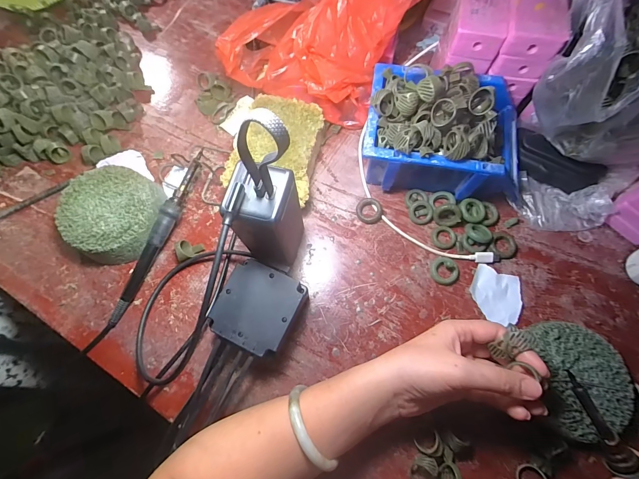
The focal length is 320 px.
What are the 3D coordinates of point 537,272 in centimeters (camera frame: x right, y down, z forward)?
(25.4, 3.9, 36.9)

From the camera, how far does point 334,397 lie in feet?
0.889

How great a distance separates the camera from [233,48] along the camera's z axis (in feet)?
1.148

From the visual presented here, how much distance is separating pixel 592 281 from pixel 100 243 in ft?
1.809

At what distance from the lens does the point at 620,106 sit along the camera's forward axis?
0.279 m

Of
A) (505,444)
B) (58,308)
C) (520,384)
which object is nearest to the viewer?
(520,384)

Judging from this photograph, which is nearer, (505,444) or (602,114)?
(602,114)

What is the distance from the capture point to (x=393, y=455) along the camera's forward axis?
12.19 inches

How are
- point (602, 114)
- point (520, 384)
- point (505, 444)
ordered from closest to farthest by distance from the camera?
1. point (520, 384)
2. point (602, 114)
3. point (505, 444)

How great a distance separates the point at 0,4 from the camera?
18.72 inches

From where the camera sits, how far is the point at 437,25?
46.4 centimetres

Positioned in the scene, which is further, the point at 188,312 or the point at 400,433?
the point at 188,312

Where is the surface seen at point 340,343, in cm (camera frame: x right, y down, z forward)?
(2.3, 11.2, 34.1)

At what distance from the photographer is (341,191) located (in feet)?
1.316

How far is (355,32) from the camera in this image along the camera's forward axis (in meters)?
0.353

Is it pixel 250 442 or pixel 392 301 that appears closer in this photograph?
pixel 250 442

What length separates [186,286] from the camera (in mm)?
364

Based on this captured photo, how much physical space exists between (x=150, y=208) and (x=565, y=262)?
19.01 inches

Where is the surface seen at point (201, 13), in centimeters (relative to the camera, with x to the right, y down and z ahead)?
(-18.6, -35.7, 50.2)

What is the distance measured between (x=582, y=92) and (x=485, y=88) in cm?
7.7

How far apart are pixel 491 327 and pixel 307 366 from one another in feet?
0.602

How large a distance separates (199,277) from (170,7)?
17.68 inches

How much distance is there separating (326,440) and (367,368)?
66 millimetres
